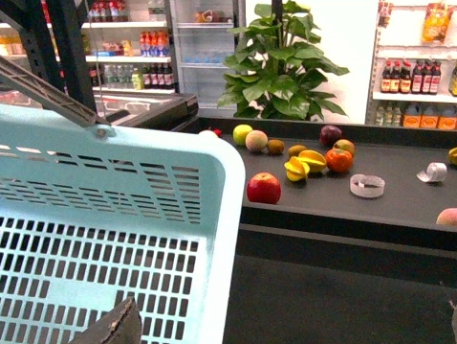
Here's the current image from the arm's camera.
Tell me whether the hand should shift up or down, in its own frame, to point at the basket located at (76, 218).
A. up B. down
B.
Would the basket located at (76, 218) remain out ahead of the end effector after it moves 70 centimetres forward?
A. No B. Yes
A.
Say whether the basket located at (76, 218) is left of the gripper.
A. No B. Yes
B.
